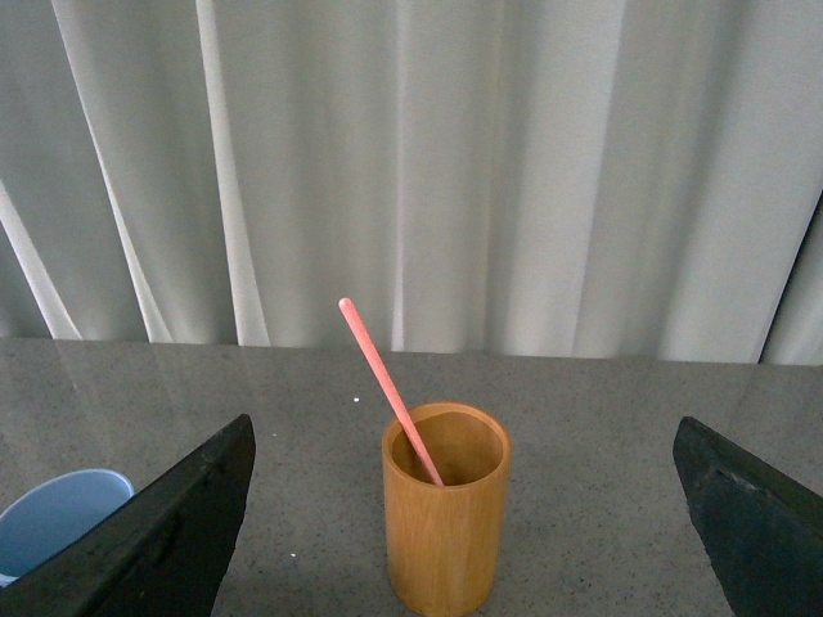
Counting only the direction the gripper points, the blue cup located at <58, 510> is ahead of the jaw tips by 145 mm.
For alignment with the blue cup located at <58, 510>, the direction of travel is left.
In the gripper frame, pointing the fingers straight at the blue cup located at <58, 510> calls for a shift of 239 mm left and 205 mm down.
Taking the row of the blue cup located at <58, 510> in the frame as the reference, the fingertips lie above it.
